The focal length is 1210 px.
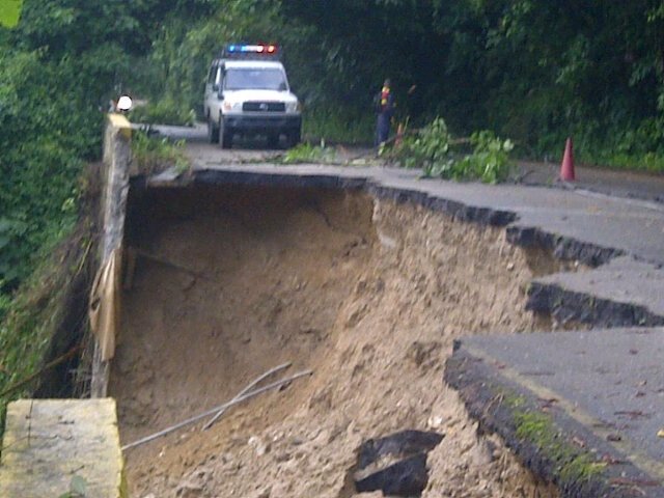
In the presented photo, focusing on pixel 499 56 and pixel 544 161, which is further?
pixel 499 56

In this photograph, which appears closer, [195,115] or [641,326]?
[641,326]

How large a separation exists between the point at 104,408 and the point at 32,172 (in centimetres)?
1706

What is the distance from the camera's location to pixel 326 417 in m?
13.1

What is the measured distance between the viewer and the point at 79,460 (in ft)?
14.4

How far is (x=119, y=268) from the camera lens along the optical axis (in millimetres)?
17188

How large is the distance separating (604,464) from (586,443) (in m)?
0.23

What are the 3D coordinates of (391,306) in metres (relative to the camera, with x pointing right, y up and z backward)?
(0.72, -0.69, -14.52)

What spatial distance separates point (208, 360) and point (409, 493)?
8229 millimetres

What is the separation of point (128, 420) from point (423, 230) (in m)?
5.19

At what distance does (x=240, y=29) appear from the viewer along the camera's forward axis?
3931 cm

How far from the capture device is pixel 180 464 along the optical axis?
1394 centimetres

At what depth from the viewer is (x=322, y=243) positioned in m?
17.8

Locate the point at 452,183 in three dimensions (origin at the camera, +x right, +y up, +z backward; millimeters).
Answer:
(1671, 911, -16719)

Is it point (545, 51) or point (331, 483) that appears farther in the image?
point (545, 51)

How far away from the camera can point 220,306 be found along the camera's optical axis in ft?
59.1

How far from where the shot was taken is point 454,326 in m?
12.3

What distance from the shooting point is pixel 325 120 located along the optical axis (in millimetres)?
35938

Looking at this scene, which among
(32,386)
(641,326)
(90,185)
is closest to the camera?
(641,326)

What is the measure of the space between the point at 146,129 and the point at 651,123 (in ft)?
34.3

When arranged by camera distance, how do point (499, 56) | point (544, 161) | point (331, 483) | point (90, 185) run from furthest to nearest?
point (499, 56) → point (544, 161) → point (90, 185) → point (331, 483)

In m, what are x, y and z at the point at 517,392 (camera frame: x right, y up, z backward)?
(0.75, -0.58, -4.87)

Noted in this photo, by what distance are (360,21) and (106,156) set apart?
13.1 metres
